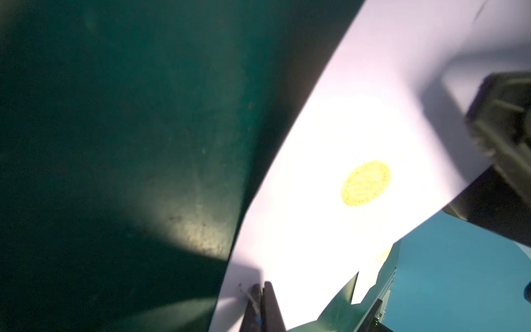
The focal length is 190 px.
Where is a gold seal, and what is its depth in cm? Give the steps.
Location: (366, 183)
Endpoints: (342, 199), (388, 167)
Span in pixels = sqrt((388 - 342)^2 + (199 - 167)^2) = 56 px
True span ≈ 3.1 cm
Depth = focal length * true span / span in pixels = 190 * 3.1 / 56 = 10.5 cm
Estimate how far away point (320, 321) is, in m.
0.186
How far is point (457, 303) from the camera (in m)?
0.519
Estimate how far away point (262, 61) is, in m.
0.068
